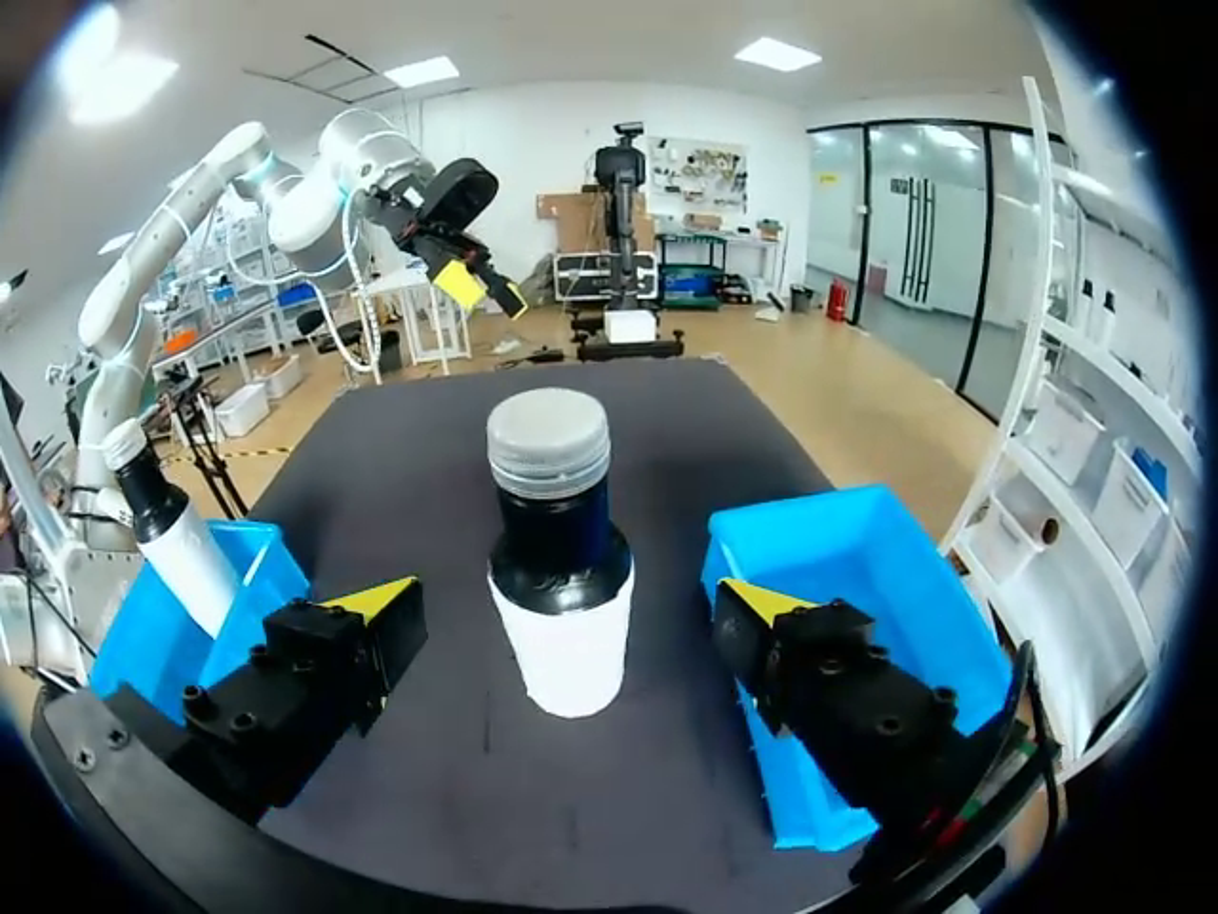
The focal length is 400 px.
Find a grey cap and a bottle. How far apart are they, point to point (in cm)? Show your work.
Grey cap: at (547, 437), depth ≈ 12.0 cm
Bottle: at (560, 576), depth ≈ 14.2 cm
Offset across the image ≈ 5.0 cm
Depth offset = 14.2 - 12.0 = 2.2 cm
Straight-line distance = √(offset across the image² + depth offset²) = √(5.0² + 2.2²) = 5.5 cm
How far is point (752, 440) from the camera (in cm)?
46.1
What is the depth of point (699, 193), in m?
3.591
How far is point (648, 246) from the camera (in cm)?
324.4
